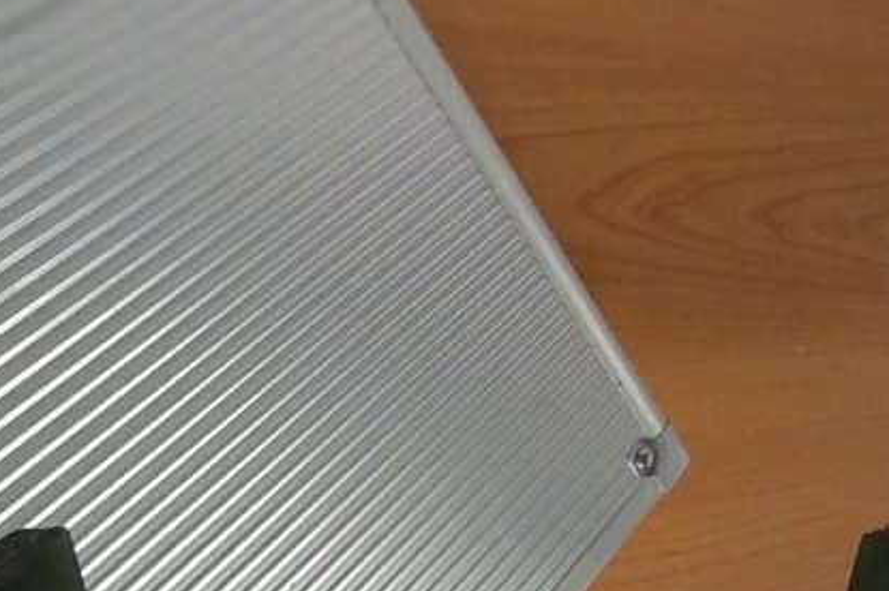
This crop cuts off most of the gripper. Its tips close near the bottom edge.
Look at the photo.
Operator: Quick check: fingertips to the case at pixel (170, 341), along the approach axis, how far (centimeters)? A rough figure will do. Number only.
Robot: 8
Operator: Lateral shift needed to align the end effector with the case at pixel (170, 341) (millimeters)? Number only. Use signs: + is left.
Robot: 63
